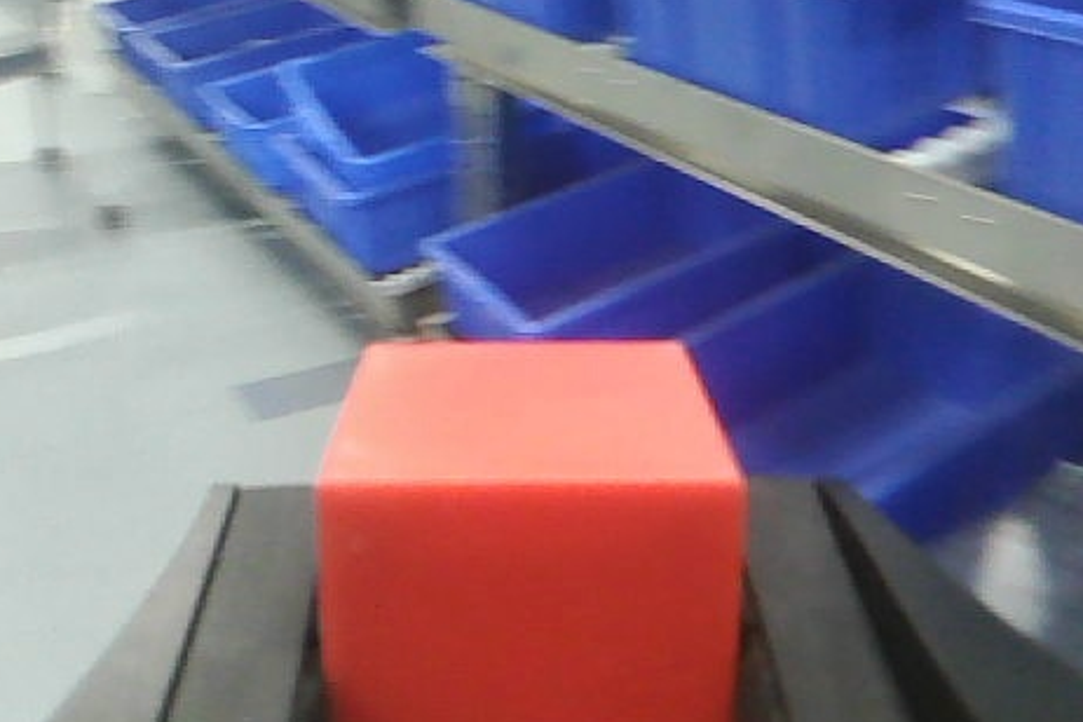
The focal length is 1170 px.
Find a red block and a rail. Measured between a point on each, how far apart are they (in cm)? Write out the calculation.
Red block: at (530, 591), depth ≈ 9.3 cm
Rail: at (807, 181), depth ≈ 108.2 cm
Gap across the image ≈ 27.3 cm
Depth gap = 108.2 - 9.3 = 98.9 cm
Distance = sqrt(gap across the image^2 + depth gap^2) = sqrt(27.3^2 + 98.9^2) = 102.6 cm
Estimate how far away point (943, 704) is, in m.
0.08
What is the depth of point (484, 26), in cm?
150.3
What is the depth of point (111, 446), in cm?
190.5
